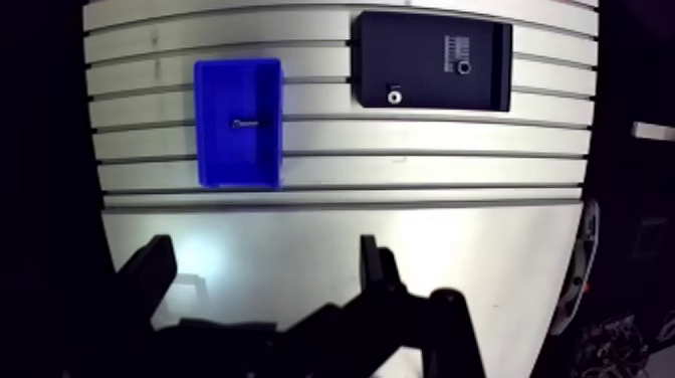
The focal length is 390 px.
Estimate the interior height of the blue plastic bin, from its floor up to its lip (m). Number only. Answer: 0.071
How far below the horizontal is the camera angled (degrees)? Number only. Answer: 73
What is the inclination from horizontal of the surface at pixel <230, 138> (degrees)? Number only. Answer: 3
